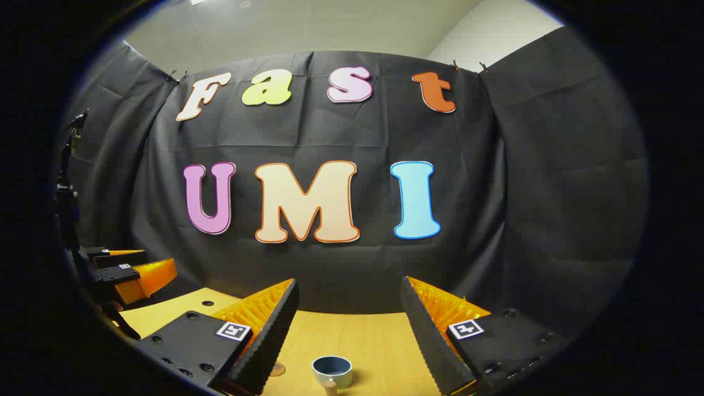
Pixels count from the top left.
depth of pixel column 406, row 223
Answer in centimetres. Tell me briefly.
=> 64.8 centimeters or so.
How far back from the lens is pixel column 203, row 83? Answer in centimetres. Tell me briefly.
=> Roughly 54.0 centimeters.
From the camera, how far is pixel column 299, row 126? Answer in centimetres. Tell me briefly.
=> 66.9 centimeters, roughly.
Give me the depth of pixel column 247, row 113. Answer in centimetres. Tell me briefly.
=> Approximately 64.4 centimeters.
